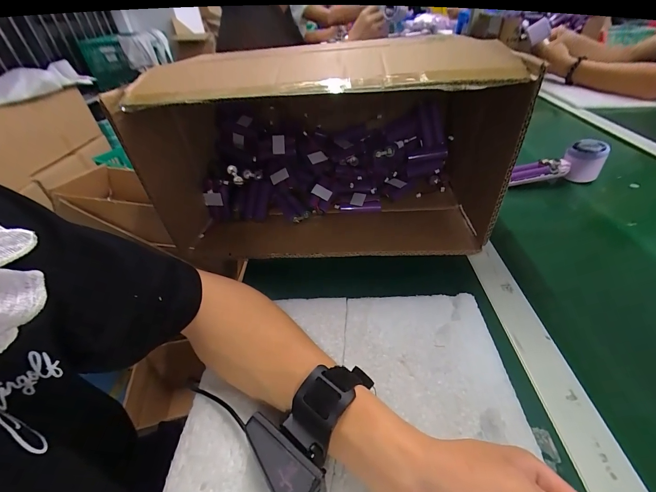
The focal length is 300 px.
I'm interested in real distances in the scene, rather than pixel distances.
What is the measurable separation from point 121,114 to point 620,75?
1.361m

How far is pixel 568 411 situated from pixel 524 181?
397 mm

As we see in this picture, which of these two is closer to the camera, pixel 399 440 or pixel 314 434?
pixel 399 440

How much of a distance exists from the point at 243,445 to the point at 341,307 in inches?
6.18

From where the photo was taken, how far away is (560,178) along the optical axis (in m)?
0.552

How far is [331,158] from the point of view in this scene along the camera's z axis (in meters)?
0.507

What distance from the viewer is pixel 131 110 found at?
293mm

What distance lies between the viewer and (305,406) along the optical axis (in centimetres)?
21.0

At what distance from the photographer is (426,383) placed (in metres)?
0.264

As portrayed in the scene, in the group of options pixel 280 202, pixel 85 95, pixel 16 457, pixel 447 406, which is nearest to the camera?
pixel 16 457

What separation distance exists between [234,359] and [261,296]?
0.064m

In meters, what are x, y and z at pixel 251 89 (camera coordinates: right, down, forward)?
(-0.074, -0.153, 0.289)

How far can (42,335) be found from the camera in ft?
0.587

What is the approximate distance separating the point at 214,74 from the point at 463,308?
37.3 cm

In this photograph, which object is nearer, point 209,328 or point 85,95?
point 209,328

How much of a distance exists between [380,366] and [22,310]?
0.253 meters

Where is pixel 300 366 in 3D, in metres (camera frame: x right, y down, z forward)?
(-0.022, 0.093, 0.230)

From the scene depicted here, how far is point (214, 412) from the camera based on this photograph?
25.7 cm

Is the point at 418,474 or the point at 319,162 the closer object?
the point at 418,474

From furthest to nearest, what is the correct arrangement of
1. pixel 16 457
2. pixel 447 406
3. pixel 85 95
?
pixel 85 95, pixel 447 406, pixel 16 457

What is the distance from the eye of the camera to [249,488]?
21.6cm

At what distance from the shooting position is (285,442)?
20.6 centimetres

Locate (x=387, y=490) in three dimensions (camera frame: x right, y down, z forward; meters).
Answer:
(0.036, 0.148, 0.180)
